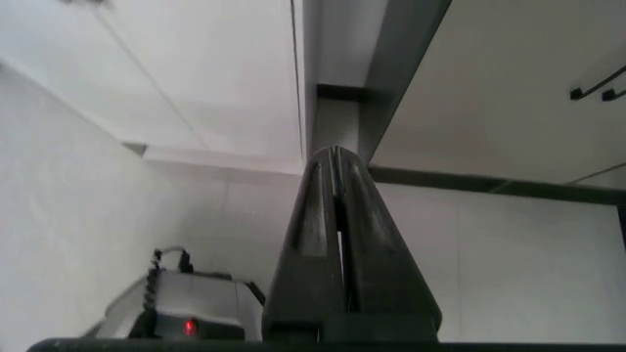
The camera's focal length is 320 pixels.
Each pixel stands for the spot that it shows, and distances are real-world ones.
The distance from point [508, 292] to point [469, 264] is 0.152 meters.
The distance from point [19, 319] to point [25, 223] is 0.300 meters.
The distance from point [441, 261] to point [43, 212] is 1.332 meters.
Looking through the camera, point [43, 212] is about 1.059 meters away.
